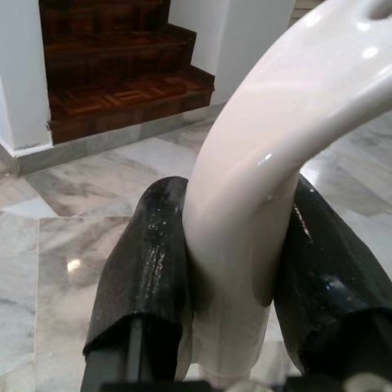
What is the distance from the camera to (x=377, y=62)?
7.3cm

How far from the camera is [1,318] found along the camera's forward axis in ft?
2.568

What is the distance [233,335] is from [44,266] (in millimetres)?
947

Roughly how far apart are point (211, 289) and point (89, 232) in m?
1.024

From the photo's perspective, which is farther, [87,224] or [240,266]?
[87,224]

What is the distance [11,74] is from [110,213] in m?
0.537

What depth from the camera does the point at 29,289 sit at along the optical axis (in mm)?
849

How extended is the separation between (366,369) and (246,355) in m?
0.032

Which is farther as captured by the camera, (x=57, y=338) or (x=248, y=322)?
(x=57, y=338)

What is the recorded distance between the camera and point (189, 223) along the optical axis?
64mm

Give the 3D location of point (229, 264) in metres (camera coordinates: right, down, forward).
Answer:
(0.006, 0.013, 0.063)

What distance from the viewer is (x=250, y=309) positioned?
0.243 ft

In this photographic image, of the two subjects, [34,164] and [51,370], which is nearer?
[51,370]

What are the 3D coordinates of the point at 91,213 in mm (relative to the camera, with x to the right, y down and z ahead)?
(-352, 59, 1099)

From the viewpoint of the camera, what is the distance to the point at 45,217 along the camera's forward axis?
1048mm

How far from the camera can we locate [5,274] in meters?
0.868

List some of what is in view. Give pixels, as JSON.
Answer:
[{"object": "dustpan handle", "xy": [280, 122]}]

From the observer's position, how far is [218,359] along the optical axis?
0.090 m
